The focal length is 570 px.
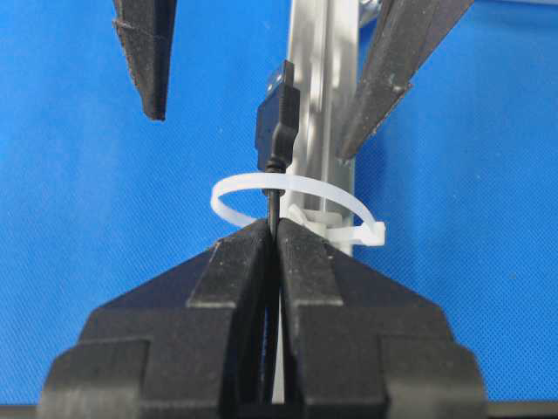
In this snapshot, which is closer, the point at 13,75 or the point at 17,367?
the point at 17,367

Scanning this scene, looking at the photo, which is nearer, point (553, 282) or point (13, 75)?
point (553, 282)

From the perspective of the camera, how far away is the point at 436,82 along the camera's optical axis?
26.9 centimetres

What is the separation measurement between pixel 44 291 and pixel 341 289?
6.70 inches

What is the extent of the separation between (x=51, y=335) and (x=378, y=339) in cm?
18.0

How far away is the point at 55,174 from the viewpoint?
249 mm

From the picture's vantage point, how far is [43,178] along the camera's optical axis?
248mm

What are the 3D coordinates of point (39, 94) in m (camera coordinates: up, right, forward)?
(0.057, -0.110, 0.264)

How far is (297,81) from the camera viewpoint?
9.44 inches

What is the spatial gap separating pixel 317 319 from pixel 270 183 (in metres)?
0.094

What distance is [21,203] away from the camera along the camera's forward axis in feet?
0.797

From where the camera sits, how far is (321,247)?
124 mm

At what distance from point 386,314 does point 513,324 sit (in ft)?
0.546

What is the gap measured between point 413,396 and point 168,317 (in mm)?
34

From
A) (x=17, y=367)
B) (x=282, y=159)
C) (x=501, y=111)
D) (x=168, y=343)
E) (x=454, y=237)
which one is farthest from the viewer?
(x=501, y=111)

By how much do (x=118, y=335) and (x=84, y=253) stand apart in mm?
170

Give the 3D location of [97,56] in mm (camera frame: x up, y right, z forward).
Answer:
(78, -86, 273)

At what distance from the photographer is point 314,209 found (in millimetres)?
210

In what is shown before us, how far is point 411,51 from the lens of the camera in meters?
0.120

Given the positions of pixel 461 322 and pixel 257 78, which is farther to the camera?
pixel 257 78

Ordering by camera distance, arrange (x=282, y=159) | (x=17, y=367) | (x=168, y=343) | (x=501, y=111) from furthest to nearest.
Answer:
(x=501, y=111), (x=17, y=367), (x=282, y=159), (x=168, y=343)

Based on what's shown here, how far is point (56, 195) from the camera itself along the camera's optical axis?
0.245m

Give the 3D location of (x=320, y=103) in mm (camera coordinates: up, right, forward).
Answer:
(48, 19, 236)
